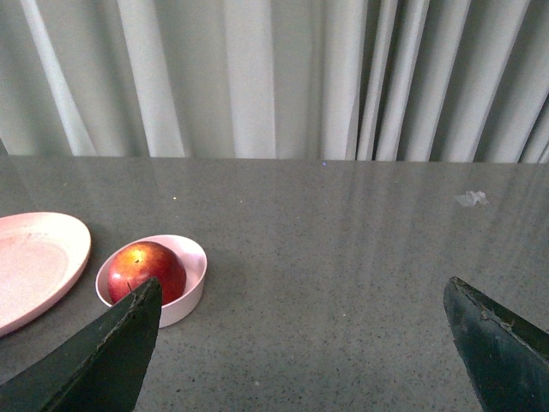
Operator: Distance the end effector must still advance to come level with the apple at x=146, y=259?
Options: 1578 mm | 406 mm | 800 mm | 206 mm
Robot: 206 mm
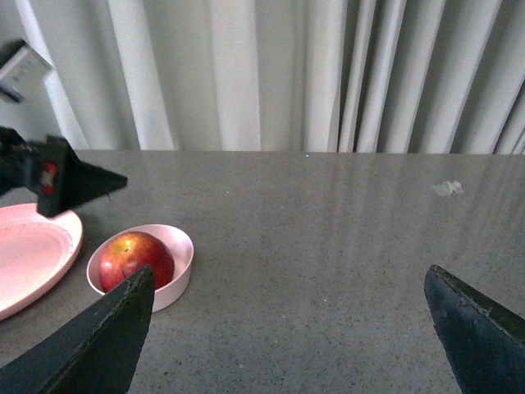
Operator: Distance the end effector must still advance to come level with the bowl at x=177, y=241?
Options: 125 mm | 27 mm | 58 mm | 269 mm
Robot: 269 mm
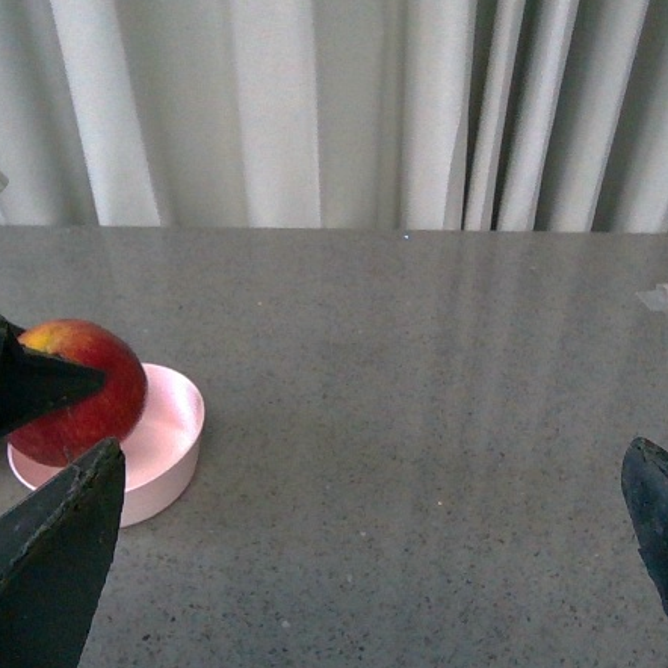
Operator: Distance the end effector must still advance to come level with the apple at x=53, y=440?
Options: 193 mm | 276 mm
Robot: 193 mm
